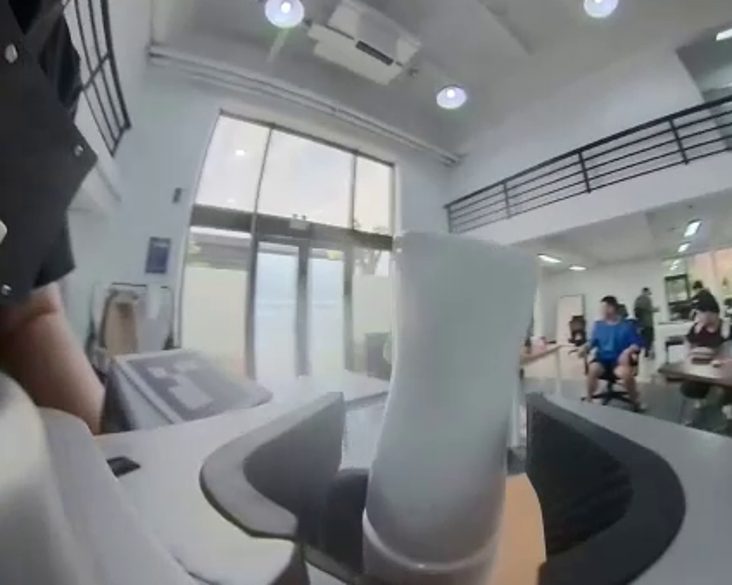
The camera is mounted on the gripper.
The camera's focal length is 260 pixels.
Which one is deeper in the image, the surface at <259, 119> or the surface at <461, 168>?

The surface at <461, 168>.

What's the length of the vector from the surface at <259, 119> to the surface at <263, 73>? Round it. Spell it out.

One hundred one centimetres.

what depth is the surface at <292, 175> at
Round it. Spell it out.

Five hundred fifty-four centimetres.

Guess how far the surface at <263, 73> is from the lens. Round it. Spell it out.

Four hundred fifty-two centimetres.

